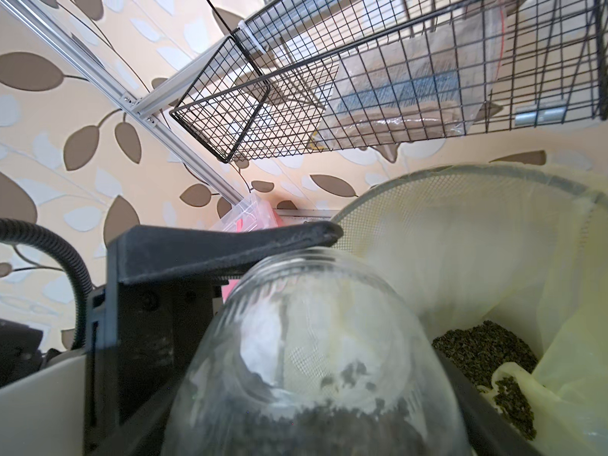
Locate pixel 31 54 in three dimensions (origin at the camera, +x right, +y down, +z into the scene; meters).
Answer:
(-0.586, -0.347, 0.563)

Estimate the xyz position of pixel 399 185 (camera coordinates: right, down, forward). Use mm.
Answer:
(94, -40, 248)

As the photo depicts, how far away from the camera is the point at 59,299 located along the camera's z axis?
2.057 feet

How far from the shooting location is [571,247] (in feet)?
0.564

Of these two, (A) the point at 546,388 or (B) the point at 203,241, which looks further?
(A) the point at 546,388

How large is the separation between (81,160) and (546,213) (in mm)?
860

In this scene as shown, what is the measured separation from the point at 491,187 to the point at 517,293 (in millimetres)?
142

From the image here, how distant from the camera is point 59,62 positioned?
1.950 feet

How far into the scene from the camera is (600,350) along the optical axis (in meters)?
0.152

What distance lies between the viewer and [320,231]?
98mm

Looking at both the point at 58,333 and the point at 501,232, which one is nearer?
the point at 501,232

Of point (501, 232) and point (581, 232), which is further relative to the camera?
point (501, 232)

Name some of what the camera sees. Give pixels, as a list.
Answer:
- open glass jar [317,335]

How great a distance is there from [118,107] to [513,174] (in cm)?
85.0

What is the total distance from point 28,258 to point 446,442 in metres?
0.828

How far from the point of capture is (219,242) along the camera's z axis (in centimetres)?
10.4

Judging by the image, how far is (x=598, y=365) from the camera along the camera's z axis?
0.504 feet

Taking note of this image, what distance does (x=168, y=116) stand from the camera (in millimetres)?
686
